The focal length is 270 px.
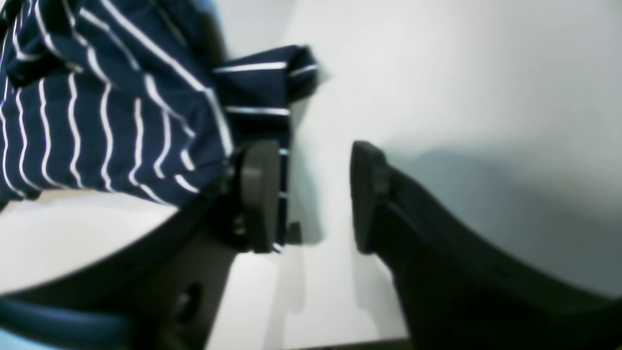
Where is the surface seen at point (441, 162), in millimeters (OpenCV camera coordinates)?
(75, -7, 153)

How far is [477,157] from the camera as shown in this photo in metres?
0.149

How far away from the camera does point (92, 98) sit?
203mm

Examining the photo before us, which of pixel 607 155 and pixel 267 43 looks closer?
pixel 607 155

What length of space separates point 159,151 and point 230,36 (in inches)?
3.87

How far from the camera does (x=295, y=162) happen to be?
0.175 metres

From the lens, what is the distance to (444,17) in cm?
16.0

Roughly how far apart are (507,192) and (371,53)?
113mm

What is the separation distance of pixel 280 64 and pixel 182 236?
0.418 ft

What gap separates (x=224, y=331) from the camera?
0.174 m

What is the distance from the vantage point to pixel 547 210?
0.138 meters

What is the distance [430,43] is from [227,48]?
0.139 metres

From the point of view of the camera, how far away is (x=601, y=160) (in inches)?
5.29

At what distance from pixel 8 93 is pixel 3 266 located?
0.513ft

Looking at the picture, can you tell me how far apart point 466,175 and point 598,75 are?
85mm

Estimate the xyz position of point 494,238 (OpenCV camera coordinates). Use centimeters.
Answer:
(9.9, 3.4, 14.3)

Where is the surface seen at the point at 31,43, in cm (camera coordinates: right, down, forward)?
(-22.5, -10.6, 20.9)

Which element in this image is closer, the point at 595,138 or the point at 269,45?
the point at 595,138

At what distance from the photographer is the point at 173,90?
0.171 metres

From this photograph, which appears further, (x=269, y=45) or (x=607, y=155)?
(x=269, y=45)

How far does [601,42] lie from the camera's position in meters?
0.139
